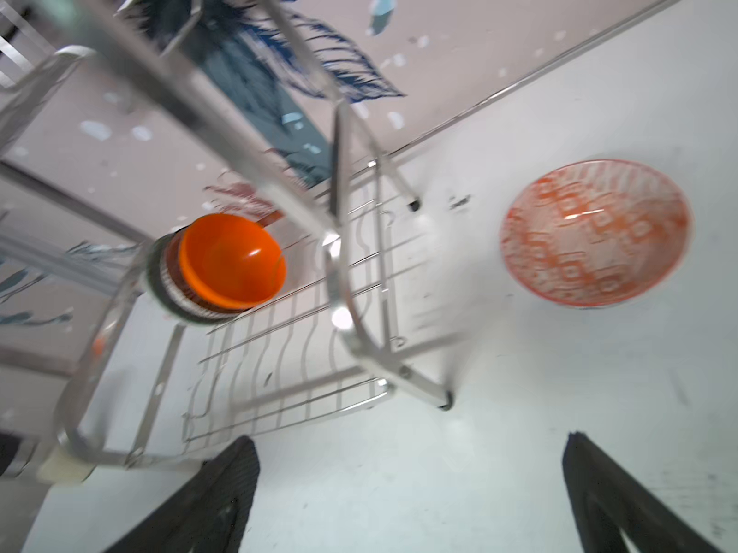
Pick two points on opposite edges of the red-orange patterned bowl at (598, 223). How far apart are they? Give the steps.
Actual size: about 10.7 cm
Opposite edges: (574, 163), (617, 302)
Size in the image = sqrt((617 - 574)^2 + (302 - 163)^2) = 145 px
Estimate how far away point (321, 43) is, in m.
0.407
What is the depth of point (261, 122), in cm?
48.2
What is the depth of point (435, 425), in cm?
26.5
